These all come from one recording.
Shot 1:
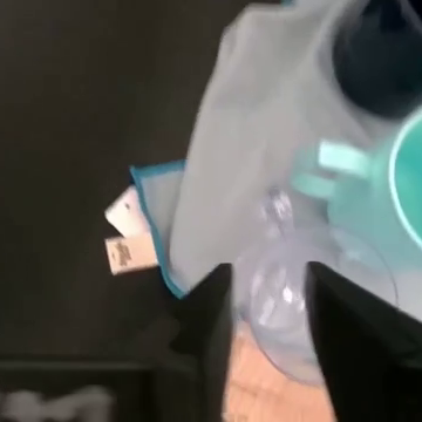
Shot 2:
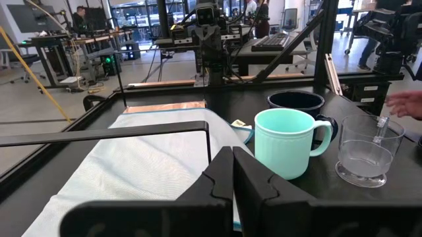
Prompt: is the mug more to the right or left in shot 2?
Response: Right.

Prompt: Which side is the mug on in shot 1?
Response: Right.

